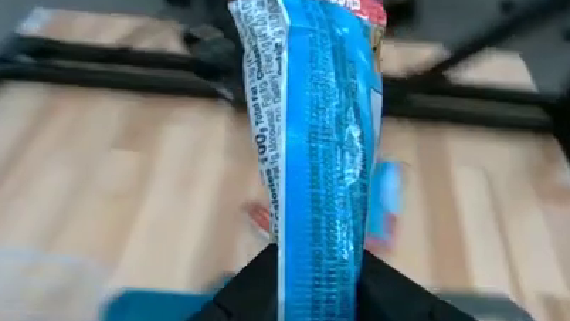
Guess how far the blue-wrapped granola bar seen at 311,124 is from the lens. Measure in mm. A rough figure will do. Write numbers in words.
Ninety millimetres.
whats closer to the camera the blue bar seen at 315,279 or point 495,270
The blue bar seen at 315,279.
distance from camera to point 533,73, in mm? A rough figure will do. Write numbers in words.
Six hundred fifty-three millimetres.
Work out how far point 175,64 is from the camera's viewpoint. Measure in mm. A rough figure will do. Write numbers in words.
Six hundred thirty millimetres.
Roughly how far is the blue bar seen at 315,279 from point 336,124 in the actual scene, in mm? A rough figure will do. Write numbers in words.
Thirty millimetres.
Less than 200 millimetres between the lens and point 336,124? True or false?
True.
